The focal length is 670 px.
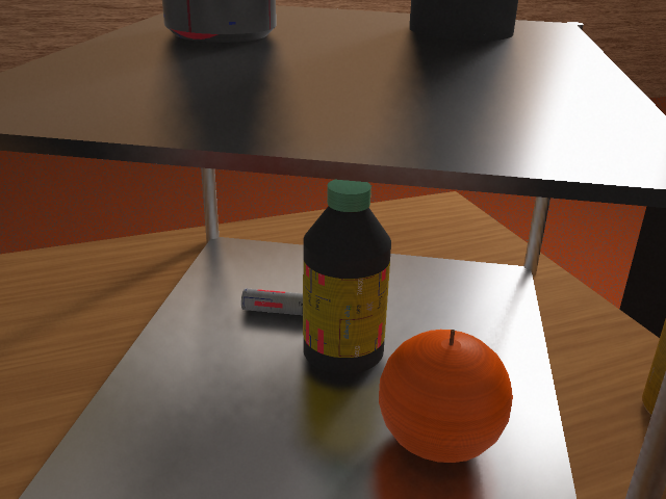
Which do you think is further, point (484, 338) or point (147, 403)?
point (484, 338)

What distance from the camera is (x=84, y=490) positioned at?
1.291 ft

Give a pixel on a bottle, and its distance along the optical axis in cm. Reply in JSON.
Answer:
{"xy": [346, 283], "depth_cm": 45.5}

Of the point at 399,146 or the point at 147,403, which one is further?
the point at 147,403

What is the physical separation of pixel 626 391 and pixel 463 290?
0.165 meters

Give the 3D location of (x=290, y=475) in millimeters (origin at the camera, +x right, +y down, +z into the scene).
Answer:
(-25, 137, 405)

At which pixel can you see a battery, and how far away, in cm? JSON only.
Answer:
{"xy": [272, 301], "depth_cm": 55.2}

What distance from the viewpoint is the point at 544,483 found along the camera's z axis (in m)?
0.401

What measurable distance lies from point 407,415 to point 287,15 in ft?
1.063

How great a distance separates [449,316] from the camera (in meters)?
0.563

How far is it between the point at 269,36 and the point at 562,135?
0.238 m

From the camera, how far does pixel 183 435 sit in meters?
0.434

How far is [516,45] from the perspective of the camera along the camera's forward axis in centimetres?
44.4

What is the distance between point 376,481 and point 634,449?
7.01 inches

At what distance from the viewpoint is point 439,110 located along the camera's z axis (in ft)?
0.977

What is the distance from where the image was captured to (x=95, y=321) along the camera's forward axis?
0.558m

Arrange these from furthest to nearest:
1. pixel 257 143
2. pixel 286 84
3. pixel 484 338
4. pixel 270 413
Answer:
pixel 484 338, pixel 270 413, pixel 286 84, pixel 257 143

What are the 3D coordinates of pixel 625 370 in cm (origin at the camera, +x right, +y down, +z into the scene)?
(22.8, 9.5, 51.2)

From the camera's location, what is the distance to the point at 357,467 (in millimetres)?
411
